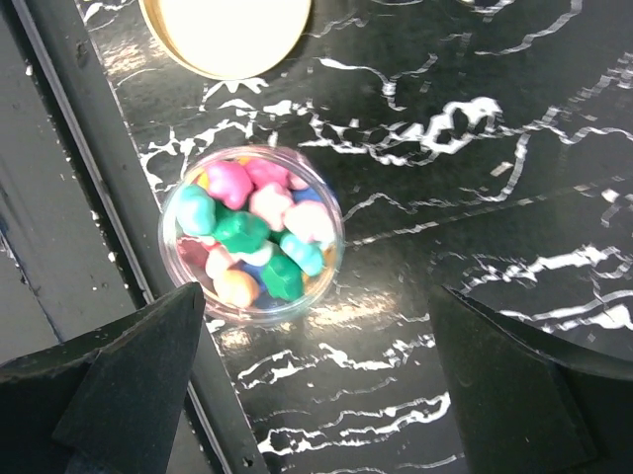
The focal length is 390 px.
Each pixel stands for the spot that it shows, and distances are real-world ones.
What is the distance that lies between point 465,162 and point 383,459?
219 mm

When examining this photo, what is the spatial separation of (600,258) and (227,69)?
0.243m

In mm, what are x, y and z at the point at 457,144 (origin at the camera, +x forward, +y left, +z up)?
(216, -76, 54)

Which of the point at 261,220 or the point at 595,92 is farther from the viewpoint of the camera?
the point at 595,92

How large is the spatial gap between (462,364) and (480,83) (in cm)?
15.8

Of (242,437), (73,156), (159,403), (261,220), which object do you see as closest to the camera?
(159,403)

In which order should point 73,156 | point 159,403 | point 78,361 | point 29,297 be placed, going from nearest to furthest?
point 78,361 → point 159,403 → point 73,156 → point 29,297

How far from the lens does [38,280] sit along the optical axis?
25.0 centimetres

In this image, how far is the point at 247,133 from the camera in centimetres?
21.9

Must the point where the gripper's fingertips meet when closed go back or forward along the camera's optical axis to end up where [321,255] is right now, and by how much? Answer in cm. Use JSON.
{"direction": "forward", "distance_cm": 3.9}

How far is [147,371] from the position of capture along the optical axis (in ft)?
0.332

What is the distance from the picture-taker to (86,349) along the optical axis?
0.085 metres

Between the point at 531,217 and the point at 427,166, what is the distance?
69 millimetres

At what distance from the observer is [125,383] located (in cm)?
9.0

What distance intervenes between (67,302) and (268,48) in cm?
20.6

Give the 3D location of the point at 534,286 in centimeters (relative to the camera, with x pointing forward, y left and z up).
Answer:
(23.8, -13.3, -2.8)

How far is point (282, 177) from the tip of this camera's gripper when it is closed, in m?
0.063

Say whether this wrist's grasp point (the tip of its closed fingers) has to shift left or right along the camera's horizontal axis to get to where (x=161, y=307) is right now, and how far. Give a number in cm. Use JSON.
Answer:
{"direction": "left", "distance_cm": 4.6}

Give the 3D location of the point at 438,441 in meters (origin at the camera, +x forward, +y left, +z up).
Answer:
(0.277, -0.085, -0.145)

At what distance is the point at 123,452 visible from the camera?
0.292ft

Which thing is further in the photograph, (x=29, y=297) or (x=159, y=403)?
(x=29, y=297)

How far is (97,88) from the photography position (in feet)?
0.721

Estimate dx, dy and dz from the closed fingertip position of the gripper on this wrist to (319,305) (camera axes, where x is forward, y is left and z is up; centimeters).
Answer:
(10.0, -0.1, -2.2)

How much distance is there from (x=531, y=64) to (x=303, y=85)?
0.397ft

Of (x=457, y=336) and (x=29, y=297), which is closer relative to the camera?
(x=457, y=336)

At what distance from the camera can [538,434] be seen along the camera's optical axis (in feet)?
0.245

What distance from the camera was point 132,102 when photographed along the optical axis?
8.55 inches
